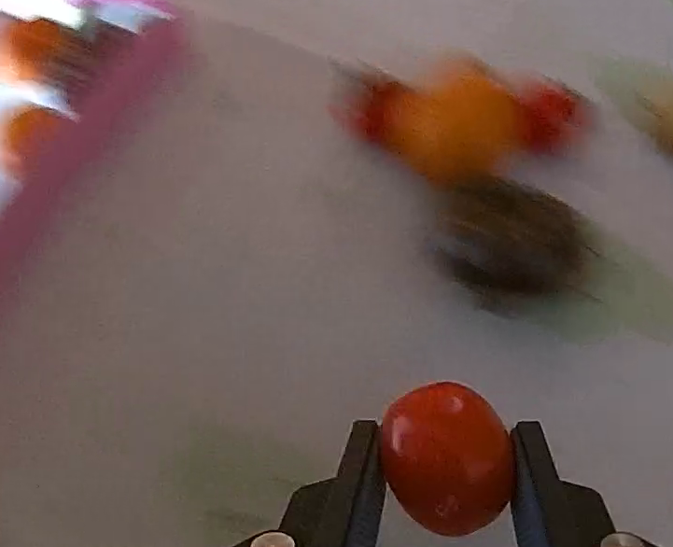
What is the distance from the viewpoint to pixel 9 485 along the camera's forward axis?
17.0cm

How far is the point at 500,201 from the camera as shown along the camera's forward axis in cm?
16.7

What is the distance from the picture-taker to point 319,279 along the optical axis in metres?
0.19

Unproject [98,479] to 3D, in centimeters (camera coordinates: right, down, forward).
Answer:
(-8.0, 6.5, 16.7)

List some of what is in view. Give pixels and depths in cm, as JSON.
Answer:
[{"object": "small round red tomato", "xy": [447, 458], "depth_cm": 10.0}]

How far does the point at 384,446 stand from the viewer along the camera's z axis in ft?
0.36

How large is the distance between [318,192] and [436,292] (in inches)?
2.31

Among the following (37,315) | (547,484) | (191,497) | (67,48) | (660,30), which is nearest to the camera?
(547,484)

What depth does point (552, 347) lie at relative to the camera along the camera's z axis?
0.17 metres

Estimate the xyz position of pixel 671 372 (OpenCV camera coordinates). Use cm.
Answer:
(10.3, 3.1, 15.4)

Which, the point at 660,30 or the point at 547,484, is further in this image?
the point at 660,30

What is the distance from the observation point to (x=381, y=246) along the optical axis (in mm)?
193

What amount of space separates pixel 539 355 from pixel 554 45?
0.490 ft

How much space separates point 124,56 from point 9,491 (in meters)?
0.18

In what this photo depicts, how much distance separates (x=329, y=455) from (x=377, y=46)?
177mm

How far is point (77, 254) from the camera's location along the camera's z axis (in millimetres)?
213

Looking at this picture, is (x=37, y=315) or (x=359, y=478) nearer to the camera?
(x=359, y=478)

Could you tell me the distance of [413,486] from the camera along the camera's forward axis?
10.3 cm
